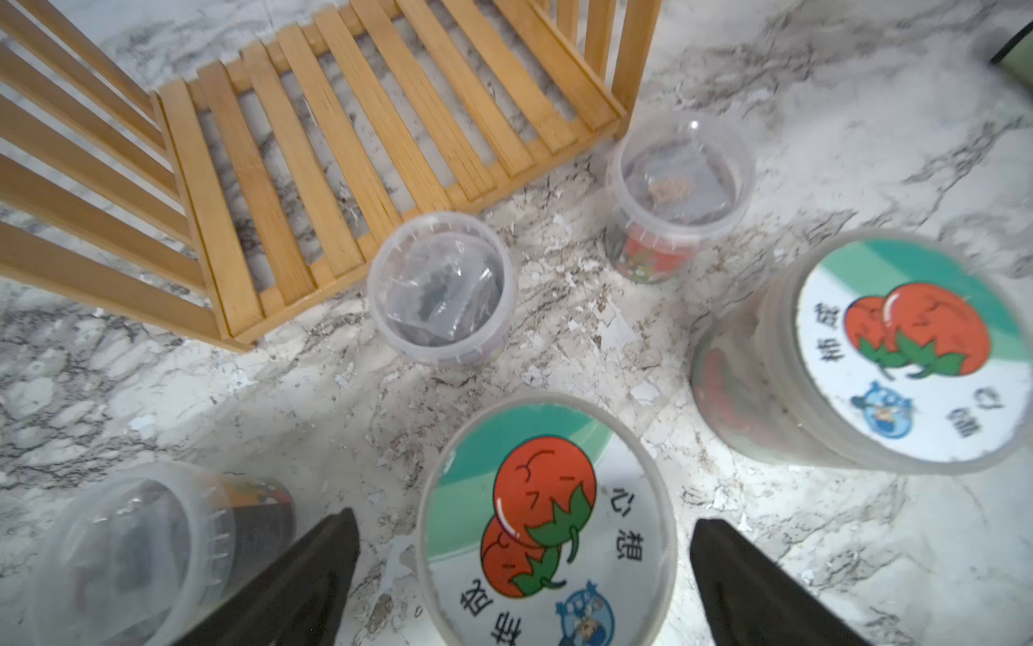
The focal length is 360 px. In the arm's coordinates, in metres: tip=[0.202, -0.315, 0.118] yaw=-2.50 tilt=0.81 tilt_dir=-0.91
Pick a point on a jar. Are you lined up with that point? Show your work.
Jar: at (545, 521)
Where the gripper would land, going straight down: (522, 527)
Error right in the image ≈ 0.006 m
Error up in the image ≈ 0.002 m
Image right, in the arm's axes = (cos(yaw), sin(yaw)) = (cos(-2.50), sin(-2.50)) = (-0.801, -0.598)
Image up, in the arm's axes = (-sin(yaw), cos(yaw)) = (0.598, -0.801)
Move = error right · image right + error up · image up = 0.006 · (-0.801, -0.598) + 0.002 · (0.598, -0.801) = (-0.004, -0.005) m
New position = tip + move = (0.202, -0.315) + (-0.004, -0.005) = (0.198, -0.320) m
Length of the move = √((-0.004)² + (-0.005)²) = 0.006 m
Lined up (within 0.02 m)? 0.006 < 0.02, so yes
